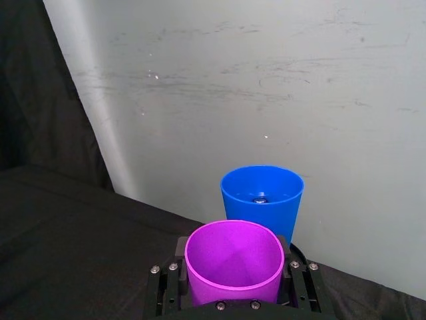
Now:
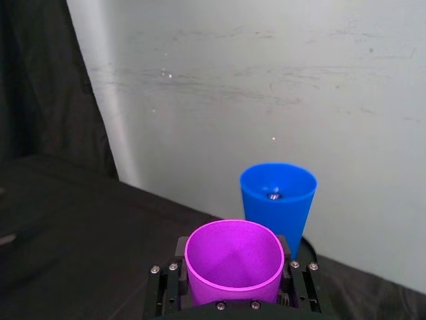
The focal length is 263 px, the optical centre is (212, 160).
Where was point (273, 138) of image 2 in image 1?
[266, 136]
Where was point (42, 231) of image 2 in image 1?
[24, 249]
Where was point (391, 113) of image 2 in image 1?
[387, 104]
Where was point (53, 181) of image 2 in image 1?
[38, 193]
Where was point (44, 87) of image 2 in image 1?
[28, 95]
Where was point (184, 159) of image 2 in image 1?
[177, 161]
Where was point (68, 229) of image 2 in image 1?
[51, 245]
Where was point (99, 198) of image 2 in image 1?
[85, 210]
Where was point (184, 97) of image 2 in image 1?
[172, 98]
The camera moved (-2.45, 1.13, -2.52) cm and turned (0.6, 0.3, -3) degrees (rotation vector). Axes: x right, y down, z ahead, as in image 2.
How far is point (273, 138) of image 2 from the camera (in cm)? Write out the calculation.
In image 1: (266, 136)
Lens distortion: small
Corrected for the turn = (266, 136) rotated by (-0.6, -0.3, 3) degrees = (266, 142)
Disparity in x = 266 - 273 = -7 px, too small to triangulate
Estimated depth ≈ 65.1 cm
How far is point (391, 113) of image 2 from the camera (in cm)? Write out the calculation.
In image 1: (387, 104)
Lens distortion: small
Corrected for the turn = (387, 104) rotated by (-0.6, -0.3, 3) degrees = (387, 116)
Disparity in x = 387 - 391 = -4 px, too small to triangulate
Estimated depth ≈ 49.7 cm
